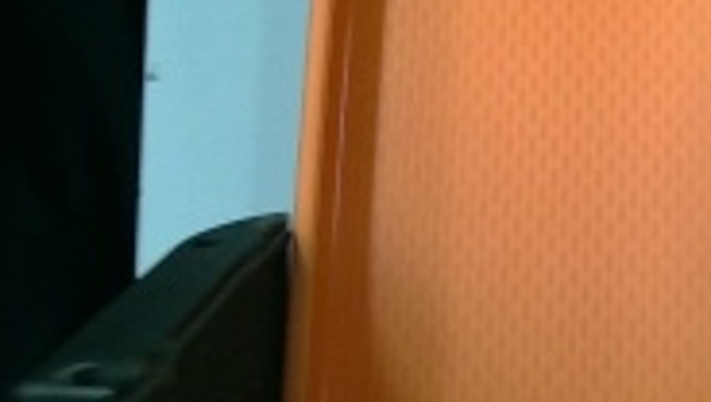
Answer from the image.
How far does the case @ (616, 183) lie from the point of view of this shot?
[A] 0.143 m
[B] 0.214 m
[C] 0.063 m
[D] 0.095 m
D
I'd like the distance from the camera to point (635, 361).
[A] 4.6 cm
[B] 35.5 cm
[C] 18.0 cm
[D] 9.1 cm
D
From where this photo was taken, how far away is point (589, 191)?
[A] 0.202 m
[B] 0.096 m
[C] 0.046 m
B
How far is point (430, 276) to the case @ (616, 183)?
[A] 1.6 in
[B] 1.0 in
B
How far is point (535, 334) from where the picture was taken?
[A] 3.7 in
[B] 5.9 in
A
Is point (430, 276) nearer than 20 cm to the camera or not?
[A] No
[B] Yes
B
